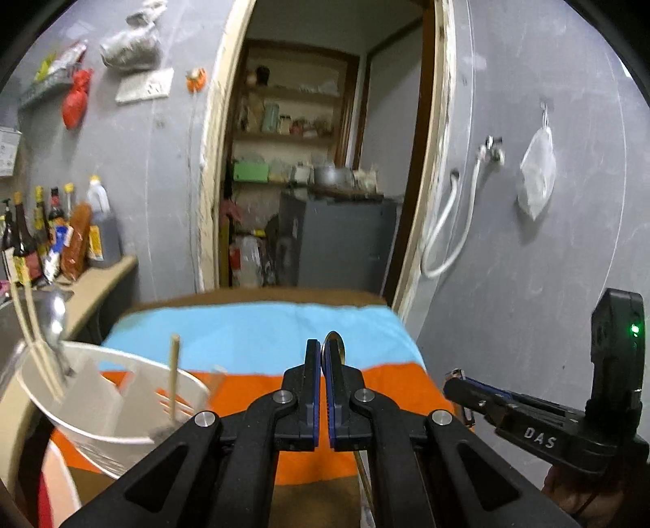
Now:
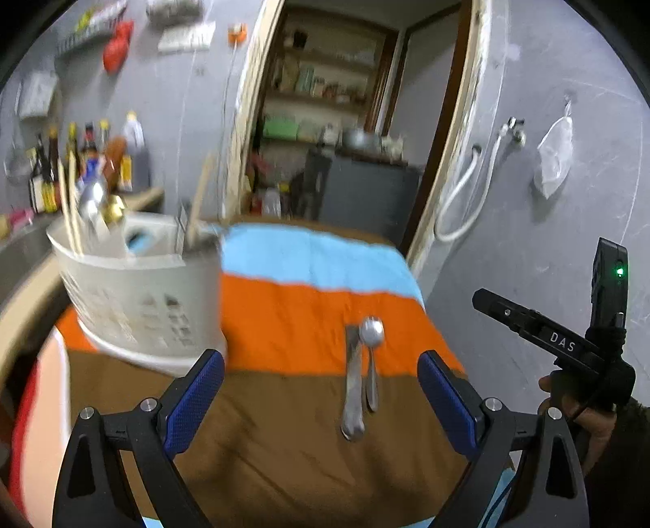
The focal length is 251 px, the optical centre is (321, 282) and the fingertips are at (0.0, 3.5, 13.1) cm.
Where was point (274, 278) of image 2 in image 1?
[261, 370]
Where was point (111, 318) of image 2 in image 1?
[103, 458]
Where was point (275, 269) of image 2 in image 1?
[262, 358]
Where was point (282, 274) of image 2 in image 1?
[270, 364]
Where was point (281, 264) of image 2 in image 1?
[268, 351]
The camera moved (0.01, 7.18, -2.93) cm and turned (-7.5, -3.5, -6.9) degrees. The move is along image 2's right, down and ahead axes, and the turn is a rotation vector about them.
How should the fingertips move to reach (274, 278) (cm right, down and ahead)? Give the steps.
Match in image 1: (261, 370)
Lens distortion: too large to triangulate
Estimated depth ≈ 35.7 cm
Right of the camera = (x - centre x) × depth / focal length = (274 - 321) × 35.7 / 251 = -6.7 cm
Down from the camera = (y - centre y) × depth / focal length = (278 - 282) × 35.7 / 251 = -0.6 cm
Offset = (right, down, depth) - fingertips = (-6.7, -0.6, 35.7) - (0.0, 3.5, 13.1) = (-6.7, -4.1, 22.6) cm
Would the fingertips close on that exact spot? no
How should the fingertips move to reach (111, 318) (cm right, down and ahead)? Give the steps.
Match in image 1: (103, 458)
Lens distortion: too large to triangulate
Estimated depth ≈ 15.4 cm
Right of the camera ≈ -17.6 cm
Down from the camera ≈ 3.0 cm
Offset = (right, down, depth) - fingertips = (-17.6, 3.0, 15.4) - (0.0, 3.5, 13.1) = (-17.6, -0.5, 2.3) cm
Would the fingertips close on that exact spot? no
